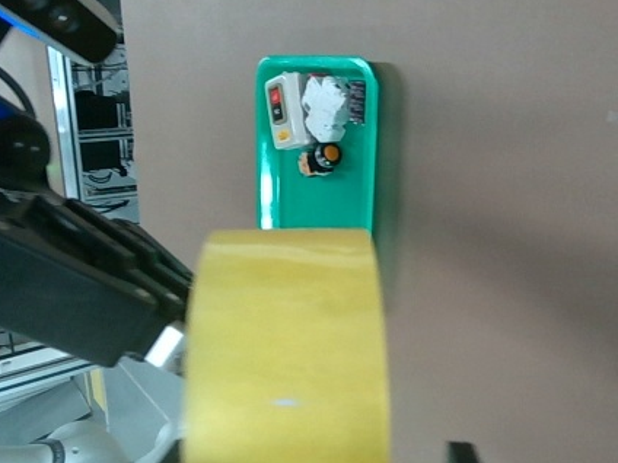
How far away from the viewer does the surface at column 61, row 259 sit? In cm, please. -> 23.7 cm.
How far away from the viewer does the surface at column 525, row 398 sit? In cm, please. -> 60.9 cm.
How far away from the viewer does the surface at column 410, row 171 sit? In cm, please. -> 69.8 cm.
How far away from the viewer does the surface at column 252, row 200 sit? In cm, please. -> 101.6 cm.
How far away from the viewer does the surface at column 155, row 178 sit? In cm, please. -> 135.4 cm.
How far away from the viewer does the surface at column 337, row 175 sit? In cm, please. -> 79.7 cm.
